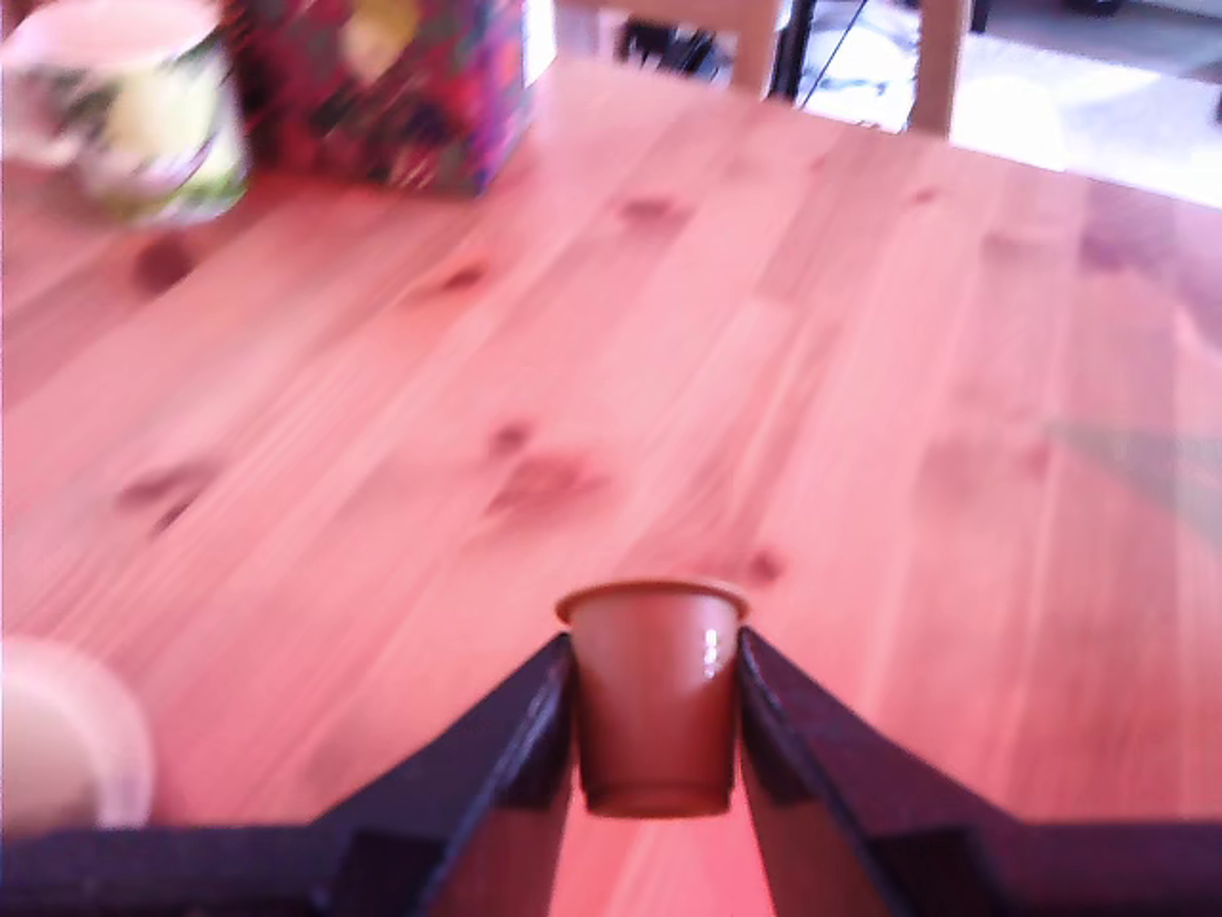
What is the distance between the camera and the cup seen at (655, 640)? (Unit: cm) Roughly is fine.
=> 11 centimeters
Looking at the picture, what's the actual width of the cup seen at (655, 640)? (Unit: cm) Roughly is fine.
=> 2 centimeters
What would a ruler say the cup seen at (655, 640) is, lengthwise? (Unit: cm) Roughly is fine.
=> 3 centimeters
